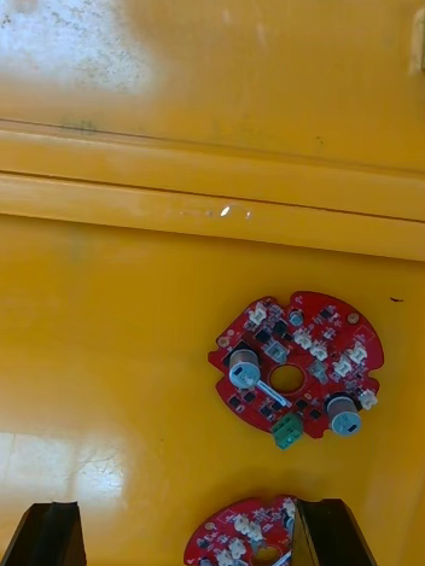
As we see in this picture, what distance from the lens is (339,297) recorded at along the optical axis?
263 mm

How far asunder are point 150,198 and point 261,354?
11.9cm

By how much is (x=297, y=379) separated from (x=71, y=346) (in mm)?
128

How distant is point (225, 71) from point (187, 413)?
7.28 inches

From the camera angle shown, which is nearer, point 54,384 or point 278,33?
point 278,33

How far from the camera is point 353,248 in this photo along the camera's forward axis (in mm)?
190

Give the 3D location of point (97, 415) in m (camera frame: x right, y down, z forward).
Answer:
(-0.067, 0.078, 0.273)

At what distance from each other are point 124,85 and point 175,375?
15.5cm

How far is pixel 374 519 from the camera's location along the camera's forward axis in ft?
1.003

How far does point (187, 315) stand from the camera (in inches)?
10.21

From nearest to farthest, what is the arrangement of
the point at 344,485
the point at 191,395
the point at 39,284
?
1. the point at 39,284
2. the point at 191,395
3. the point at 344,485

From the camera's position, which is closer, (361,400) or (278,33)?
(278,33)

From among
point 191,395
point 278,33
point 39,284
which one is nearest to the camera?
point 278,33

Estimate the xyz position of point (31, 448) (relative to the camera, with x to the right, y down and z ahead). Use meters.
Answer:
(-0.108, 0.099, 0.276)

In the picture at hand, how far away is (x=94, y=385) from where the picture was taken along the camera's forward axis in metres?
0.267

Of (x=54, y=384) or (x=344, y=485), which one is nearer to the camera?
(x=54, y=384)

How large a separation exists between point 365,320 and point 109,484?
0.592 feet

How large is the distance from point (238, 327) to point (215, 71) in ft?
0.422

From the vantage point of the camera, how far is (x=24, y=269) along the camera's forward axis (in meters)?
0.247

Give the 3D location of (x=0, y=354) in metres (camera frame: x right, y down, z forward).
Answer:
(-0.119, 0.040, 0.259)

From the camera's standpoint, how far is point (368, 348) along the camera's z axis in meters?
0.256

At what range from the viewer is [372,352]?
0.257 m

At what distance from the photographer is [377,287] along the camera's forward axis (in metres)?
0.263
